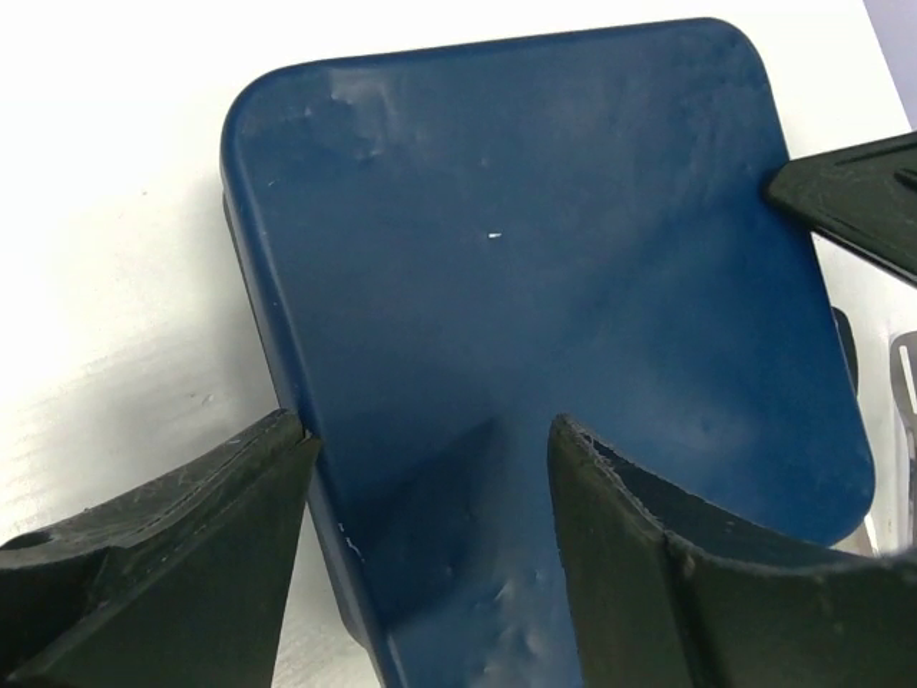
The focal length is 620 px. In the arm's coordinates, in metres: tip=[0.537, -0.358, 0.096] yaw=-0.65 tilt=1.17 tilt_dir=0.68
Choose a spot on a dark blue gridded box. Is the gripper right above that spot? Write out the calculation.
Dark blue gridded box: at (520, 258)
Going straight down, the gripper lands at: (408, 425)
Error right in the picture: about 0.030 m
Error up in the picture: about 0.047 m
Picture right, in the arm's axes = (cos(yaw), sin(yaw)) = (cos(-0.65), sin(-0.65)) = (0.796, -0.605)
Picture up, in the arm's axes = (-sin(yaw), cos(yaw)) = (0.605, 0.796)
Move = error right * picture right + error up * picture up = 0.030 * (0.796, -0.605) + 0.047 * (0.605, 0.796) = (0.052, 0.019) m
New position = tip + move = (0.537, -0.358) + (0.052, 0.019) = (0.589, -0.339) m
Distance to move = sqrt(0.052^2 + 0.019^2) = 0.055 m
Lined up (within 0.02 m)? 0.055 >= 0.02, so no
